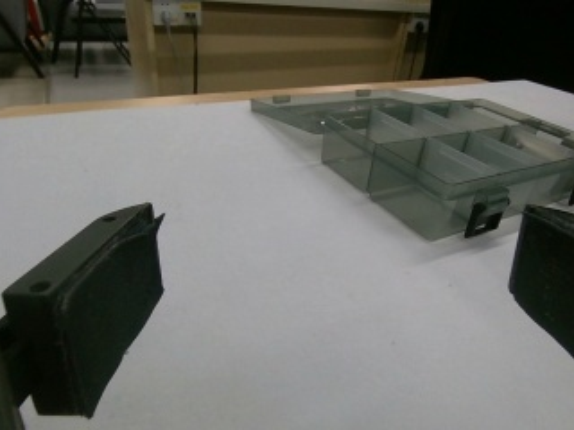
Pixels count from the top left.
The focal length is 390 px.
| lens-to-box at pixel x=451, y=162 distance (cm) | 28 |
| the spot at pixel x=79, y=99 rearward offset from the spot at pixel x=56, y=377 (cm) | 237 |
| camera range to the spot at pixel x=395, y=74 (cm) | 199 |
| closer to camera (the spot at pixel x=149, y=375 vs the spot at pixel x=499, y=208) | spot at pixel x=149, y=375 |
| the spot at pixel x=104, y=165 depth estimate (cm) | 30 |
